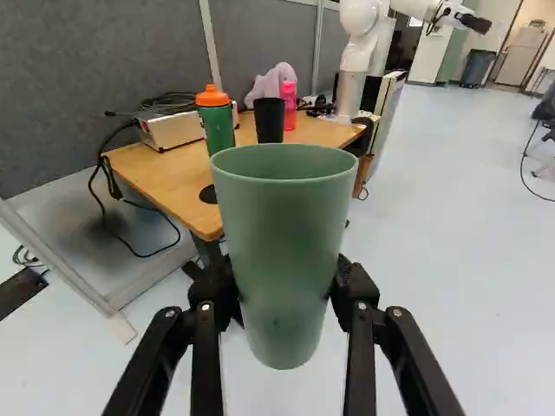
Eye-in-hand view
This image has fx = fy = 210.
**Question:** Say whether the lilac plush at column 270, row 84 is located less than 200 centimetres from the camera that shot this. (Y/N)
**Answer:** Y

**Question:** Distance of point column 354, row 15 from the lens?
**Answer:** 70.5 centimetres

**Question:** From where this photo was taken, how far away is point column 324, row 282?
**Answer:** 12.7 centimetres

